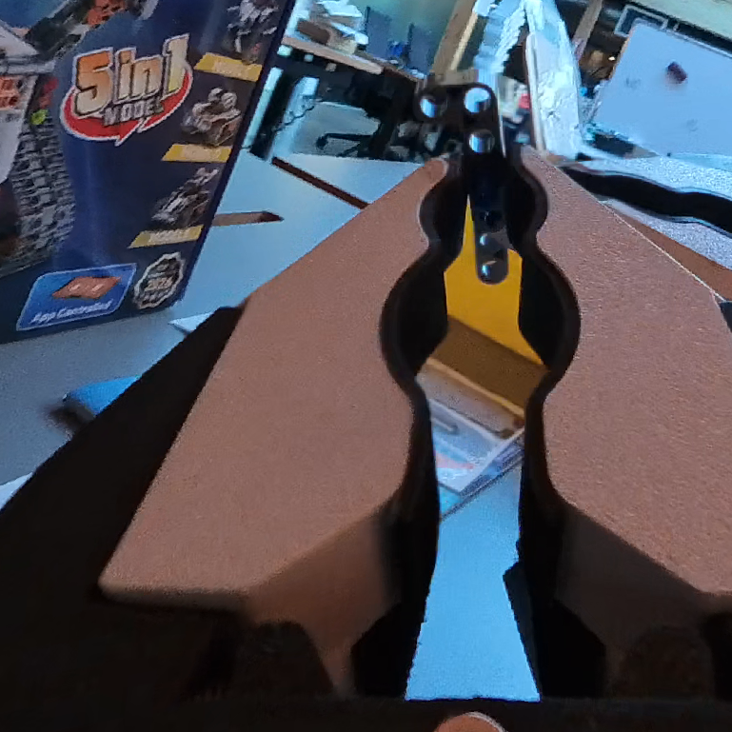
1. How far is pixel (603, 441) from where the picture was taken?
0.077 meters
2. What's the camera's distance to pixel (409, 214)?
0.112 meters
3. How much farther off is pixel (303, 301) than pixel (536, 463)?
0.023 meters
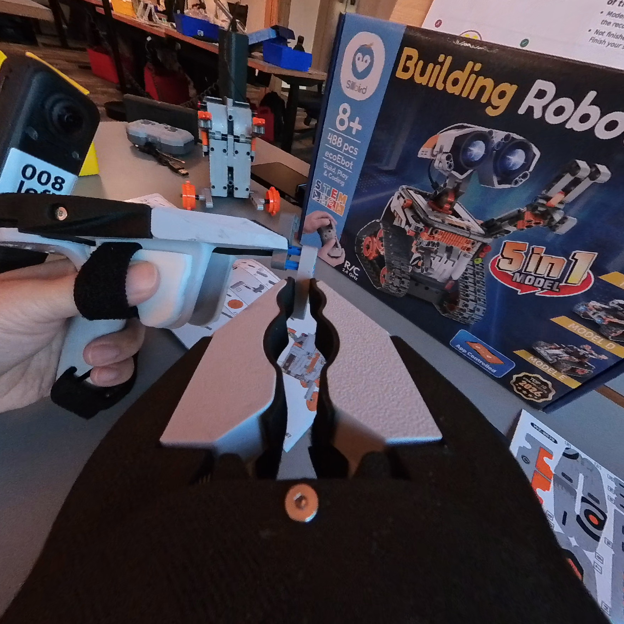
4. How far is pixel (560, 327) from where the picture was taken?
0.223 meters
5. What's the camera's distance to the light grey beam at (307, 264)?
0.148 meters
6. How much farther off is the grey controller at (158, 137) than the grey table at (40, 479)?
0.315 meters
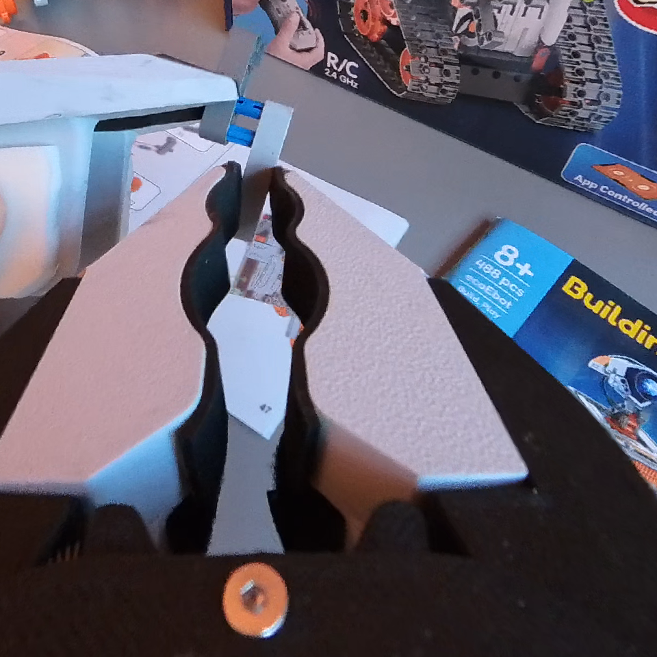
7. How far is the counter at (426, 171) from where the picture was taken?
0.289 meters
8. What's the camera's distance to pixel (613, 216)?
0.284 meters
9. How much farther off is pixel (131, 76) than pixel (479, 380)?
0.041 meters
